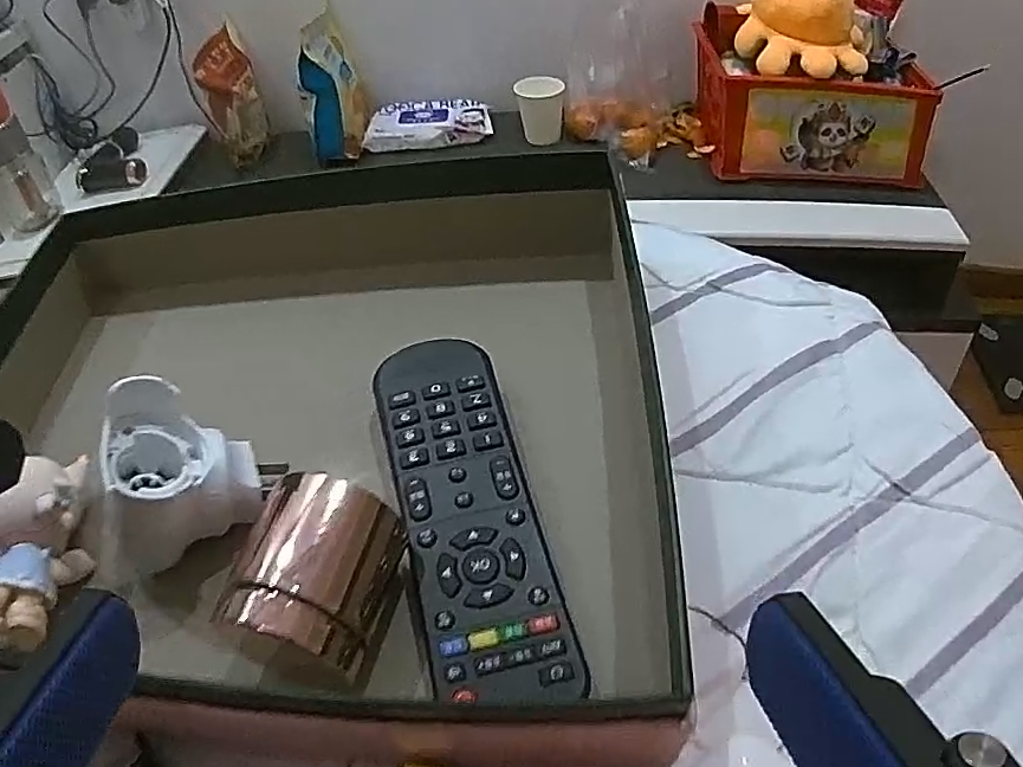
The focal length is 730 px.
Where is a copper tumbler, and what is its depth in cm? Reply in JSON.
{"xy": [317, 572], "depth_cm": 19.8}
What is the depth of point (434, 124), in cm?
105.4
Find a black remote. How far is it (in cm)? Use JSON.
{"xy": [487, 598], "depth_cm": 21.1}
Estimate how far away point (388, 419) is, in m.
0.26
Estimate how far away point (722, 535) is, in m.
0.23
